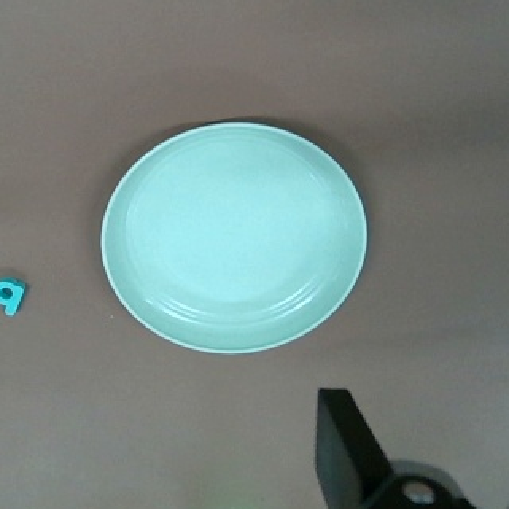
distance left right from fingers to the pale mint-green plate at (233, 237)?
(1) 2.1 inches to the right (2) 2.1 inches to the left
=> 1
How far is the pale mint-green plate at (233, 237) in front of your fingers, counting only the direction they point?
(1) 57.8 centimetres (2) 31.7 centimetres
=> 2
